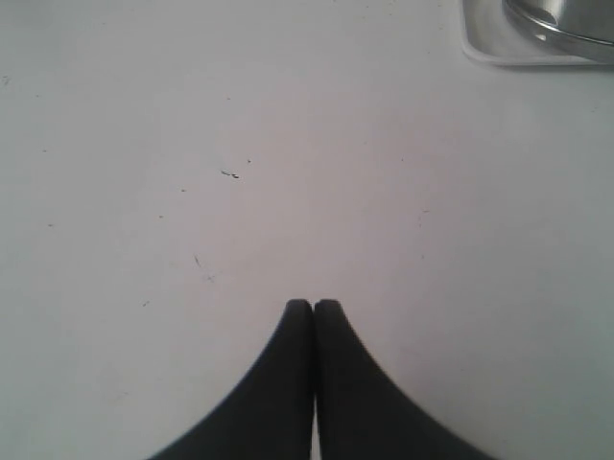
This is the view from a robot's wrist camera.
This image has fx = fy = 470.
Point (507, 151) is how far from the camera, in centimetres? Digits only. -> 30.7
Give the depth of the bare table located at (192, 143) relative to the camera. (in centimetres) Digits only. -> 33.9
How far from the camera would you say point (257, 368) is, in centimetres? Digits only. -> 8.4
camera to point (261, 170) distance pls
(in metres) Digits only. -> 0.315
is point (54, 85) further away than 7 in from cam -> yes
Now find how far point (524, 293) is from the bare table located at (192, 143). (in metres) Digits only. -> 0.234
